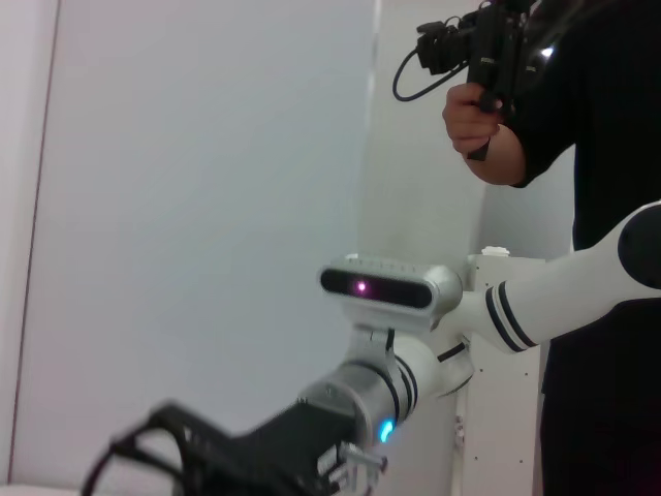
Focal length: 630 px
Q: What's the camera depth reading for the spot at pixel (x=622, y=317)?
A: 83.6 centimeters
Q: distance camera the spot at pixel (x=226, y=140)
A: 75.8 centimeters
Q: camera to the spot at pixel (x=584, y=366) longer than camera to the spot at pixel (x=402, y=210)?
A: No
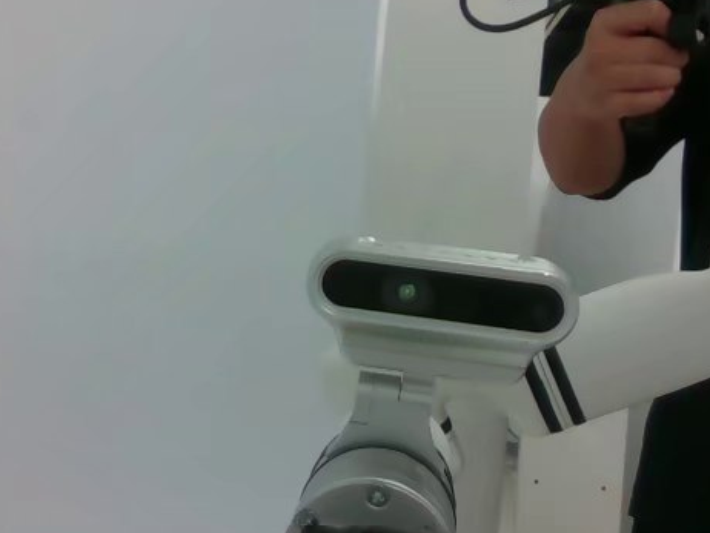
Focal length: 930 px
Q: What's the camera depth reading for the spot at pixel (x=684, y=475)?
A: 88.7 centimeters
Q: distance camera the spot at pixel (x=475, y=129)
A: 198.1 centimeters
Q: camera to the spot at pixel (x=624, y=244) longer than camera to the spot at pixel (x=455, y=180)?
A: Yes
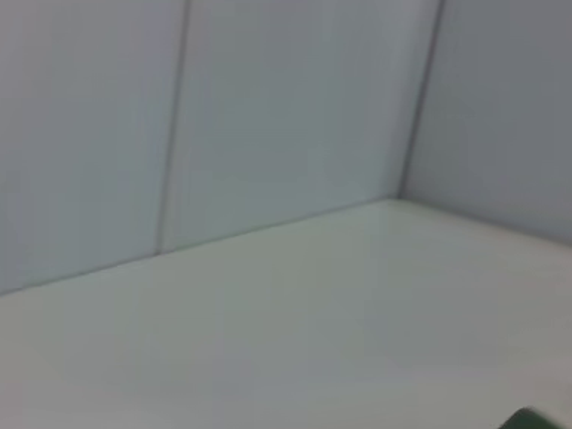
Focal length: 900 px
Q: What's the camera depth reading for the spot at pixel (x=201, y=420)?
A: 39.8 centimeters
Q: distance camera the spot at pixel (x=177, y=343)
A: 47.4 centimeters
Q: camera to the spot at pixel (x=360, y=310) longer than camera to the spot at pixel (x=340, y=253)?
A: No
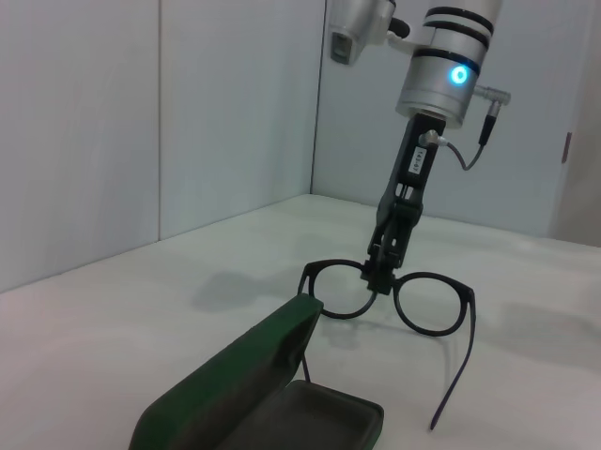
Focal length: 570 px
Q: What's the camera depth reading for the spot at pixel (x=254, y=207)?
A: 85.0 centimeters
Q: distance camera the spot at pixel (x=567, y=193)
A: 83.2 centimeters
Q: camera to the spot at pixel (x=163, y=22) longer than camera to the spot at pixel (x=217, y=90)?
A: No
